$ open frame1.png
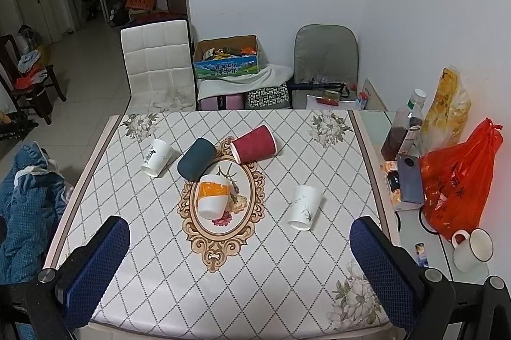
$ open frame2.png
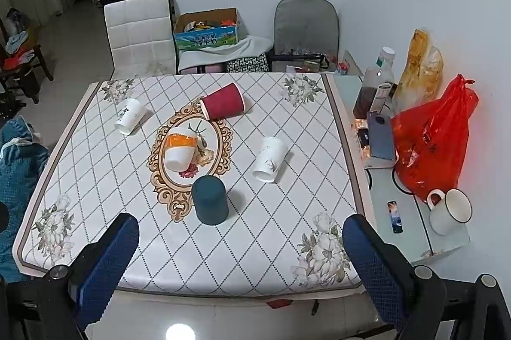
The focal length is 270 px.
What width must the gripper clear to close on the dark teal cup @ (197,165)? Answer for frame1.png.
2.9 inches
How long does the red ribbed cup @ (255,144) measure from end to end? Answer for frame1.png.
4.7 inches
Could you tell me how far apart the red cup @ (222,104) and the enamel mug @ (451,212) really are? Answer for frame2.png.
25.2 inches
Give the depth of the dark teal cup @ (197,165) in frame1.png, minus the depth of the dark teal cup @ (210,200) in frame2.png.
8.1 inches
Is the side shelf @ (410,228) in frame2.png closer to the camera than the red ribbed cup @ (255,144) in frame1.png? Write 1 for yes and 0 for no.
1
